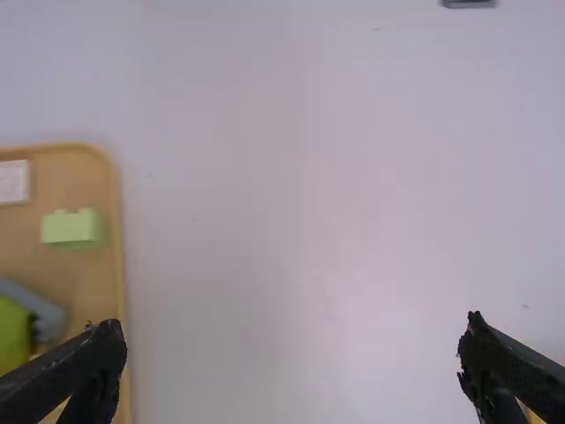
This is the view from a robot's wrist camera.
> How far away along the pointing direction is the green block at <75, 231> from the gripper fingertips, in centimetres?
13.7
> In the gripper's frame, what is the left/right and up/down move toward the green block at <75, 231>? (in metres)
0.149 to the left, 0.042 down
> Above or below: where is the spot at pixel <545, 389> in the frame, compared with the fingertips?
below
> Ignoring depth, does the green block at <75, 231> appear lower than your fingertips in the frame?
no
